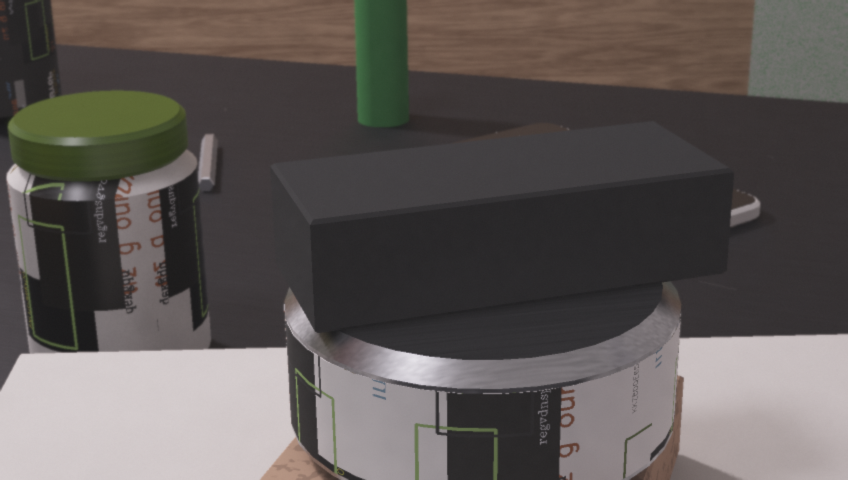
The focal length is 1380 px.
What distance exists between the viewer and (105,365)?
0.386m

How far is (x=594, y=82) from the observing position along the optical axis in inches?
126.96

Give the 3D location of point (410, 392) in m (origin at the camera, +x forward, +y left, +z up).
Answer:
(0.262, 0.003, -0.029)

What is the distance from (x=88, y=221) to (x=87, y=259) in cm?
1.4

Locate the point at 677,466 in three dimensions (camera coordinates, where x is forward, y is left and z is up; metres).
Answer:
(0.332, -0.061, -0.055)

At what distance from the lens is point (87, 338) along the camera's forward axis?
468 mm

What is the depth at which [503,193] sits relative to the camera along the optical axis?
27.6 centimetres

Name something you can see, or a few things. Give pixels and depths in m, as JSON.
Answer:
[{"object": "can", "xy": [491, 390], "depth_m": 0.259}]

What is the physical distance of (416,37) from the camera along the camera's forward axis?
314.8 cm

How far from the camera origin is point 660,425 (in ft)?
0.935

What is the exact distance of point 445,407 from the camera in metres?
0.261

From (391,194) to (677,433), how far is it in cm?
10.2

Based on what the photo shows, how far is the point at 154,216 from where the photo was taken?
46.0 cm

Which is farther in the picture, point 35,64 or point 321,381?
point 35,64

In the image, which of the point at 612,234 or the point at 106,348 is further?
the point at 106,348

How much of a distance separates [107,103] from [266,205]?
180mm

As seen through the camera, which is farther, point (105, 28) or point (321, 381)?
point (105, 28)

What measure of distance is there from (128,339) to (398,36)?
12.97 inches
